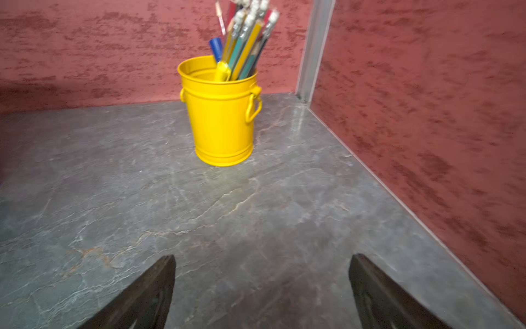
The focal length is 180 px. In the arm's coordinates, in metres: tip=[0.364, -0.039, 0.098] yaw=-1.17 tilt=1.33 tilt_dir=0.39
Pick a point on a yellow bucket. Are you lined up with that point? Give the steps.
Yellow bucket: at (222, 119)
Spot straight below the gripper: (256, 313)
Offset right in the image: about -0.046 m
Offset up in the image: about 0.161 m
Image right, in the arm's axes = (cos(yaw), sin(yaw)) = (cos(-1.17), sin(-1.17)) = (0.390, -0.921)
Image up, in the arm's axes = (-sin(yaw), cos(yaw)) = (0.921, 0.390)
Move = offset right * image right + offset up * image up = -0.046 * (0.390, -0.921) + 0.161 * (0.921, 0.390) = (0.130, 0.105) m
Target = tip + move = (0.364, -0.039) + (0.130, 0.105) = (0.494, 0.066) m
Length of the move = sqrt(0.130^2 + 0.105^2) = 0.167 m
Lined up (within 0.02 m)? 0.167 >= 0.02, so no
